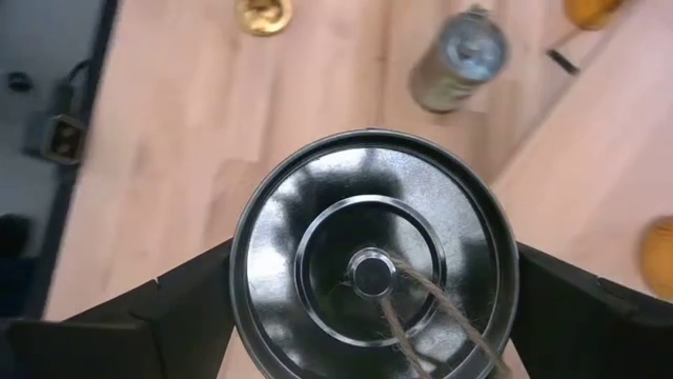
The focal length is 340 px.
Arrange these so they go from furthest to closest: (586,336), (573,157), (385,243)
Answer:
(573,157) → (385,243) → (586,336)

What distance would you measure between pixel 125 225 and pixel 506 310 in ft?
1.30

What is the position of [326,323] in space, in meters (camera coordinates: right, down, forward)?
(-0.002, 0.034, 0.089)

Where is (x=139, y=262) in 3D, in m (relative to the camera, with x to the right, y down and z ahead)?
(-0.212, 0.077, 0.371)

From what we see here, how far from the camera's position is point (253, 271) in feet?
0.30

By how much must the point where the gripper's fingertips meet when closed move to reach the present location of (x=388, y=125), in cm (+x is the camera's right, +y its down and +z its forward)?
(5.7, -9.9, 30.9)

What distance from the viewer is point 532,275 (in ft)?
0.27

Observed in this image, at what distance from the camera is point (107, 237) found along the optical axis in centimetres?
37.2

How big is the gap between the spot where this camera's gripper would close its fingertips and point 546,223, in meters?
0.22

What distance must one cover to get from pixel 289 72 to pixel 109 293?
1.053 ft

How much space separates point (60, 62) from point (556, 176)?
0.53 meters

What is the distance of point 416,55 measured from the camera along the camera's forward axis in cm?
43.5

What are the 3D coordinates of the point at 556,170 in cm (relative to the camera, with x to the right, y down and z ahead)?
(17.9, -1.7, 27.2)

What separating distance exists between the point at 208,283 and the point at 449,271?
0.06 meters

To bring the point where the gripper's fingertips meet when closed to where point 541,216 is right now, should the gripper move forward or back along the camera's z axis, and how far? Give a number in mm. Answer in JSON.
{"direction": "forward", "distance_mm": 155}

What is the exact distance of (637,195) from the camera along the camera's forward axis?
10.82 inches

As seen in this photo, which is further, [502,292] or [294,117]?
[294,117]

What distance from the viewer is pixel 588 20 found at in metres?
0.45

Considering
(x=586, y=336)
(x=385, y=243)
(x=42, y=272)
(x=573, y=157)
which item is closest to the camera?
(x=586, y=336)

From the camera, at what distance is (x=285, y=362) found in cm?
8.8

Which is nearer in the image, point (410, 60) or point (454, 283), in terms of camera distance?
point (454, 283)

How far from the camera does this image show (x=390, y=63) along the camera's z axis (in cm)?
43.1

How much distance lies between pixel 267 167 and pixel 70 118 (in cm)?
20.9

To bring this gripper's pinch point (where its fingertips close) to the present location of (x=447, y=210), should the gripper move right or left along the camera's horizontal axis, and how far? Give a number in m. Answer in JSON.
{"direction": "right", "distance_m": 0.021}

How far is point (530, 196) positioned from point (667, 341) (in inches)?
9.32

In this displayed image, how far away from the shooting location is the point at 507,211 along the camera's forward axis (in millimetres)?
262

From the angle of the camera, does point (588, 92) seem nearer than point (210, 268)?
No
